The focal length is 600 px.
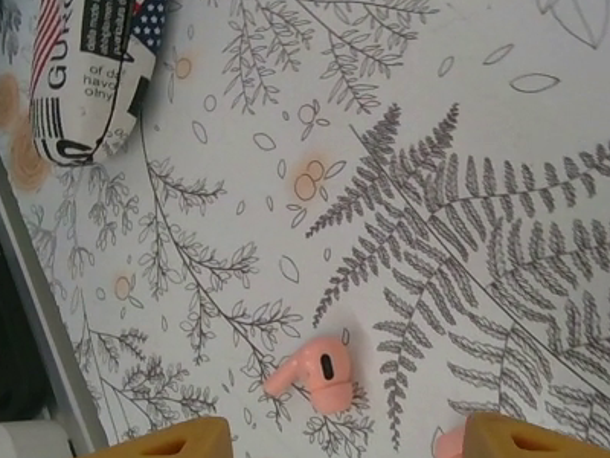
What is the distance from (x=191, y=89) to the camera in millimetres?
232

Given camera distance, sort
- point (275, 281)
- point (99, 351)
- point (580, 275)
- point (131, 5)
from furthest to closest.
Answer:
1. point (99, 351)
2. point (131, 5)
3. point (275, 281)
4. point (580, 275)

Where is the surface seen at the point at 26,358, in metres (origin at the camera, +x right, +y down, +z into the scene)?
(-0.119, 0.055, 0.264)

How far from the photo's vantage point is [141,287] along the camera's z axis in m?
0.237

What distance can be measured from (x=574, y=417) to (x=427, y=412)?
3.9 cm

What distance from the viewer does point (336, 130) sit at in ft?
0.625

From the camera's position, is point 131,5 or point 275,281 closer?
point 275,281

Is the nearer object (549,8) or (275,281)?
(549,8)

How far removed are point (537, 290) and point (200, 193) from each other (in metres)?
0.125

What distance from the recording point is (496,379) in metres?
0.152

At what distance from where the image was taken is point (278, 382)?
0.185 metres

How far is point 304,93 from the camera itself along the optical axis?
0.199 meters

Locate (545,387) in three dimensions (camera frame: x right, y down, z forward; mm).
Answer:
(60, 39, 145)

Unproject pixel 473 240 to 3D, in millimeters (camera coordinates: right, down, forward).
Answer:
(46, 3, 160)

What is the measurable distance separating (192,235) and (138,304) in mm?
38

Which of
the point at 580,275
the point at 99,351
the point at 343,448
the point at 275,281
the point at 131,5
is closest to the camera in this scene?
the point at 580,275

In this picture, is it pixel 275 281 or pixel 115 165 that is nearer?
pixel 275 281

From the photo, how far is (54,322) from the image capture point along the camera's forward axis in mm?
270

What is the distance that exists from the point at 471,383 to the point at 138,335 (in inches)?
5.26

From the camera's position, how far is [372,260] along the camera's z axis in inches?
7.00

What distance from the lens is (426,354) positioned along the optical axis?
16.5 cm

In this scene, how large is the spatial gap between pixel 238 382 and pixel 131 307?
0.199 feet

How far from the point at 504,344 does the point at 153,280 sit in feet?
0.446
